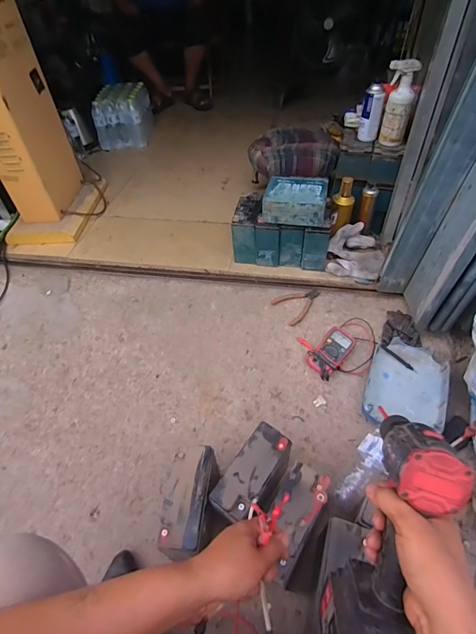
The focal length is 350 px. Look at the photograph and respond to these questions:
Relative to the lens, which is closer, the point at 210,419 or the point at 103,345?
the point at 210,419

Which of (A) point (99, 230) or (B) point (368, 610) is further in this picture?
(A) point (99, 230)

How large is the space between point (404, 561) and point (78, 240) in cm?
136.5

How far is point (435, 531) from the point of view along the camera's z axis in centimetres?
29.9

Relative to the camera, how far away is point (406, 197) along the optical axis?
3.456 ft

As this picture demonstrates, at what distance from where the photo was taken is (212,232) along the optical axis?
133.5 centimetres

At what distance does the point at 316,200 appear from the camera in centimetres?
100.0

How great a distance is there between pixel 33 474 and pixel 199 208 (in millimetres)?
1086

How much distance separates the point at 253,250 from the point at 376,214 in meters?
0.443

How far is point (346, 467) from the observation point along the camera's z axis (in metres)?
0.807

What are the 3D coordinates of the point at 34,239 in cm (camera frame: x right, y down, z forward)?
(-75.9, -28.9, 132.0)

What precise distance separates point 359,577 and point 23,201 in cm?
143.6

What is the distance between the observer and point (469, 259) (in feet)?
2.512

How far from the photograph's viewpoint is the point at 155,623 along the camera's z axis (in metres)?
0.316

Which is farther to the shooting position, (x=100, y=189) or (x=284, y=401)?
(x=100, y=189)

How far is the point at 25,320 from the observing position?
1.121m

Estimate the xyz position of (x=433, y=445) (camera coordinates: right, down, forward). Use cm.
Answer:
(17.4, 11.5, 31.5)

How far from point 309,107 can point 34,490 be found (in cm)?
241.0

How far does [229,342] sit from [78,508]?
54.0 cm

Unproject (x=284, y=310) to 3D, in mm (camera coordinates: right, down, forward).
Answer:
(140, -19, 1071)

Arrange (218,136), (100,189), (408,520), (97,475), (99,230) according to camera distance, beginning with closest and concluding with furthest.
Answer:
(408,520), (97,475), (99,230), (100,189), (218,136)

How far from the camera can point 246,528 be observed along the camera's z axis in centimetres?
40.1

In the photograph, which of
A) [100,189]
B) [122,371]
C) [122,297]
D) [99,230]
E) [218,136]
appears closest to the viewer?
[122,371]
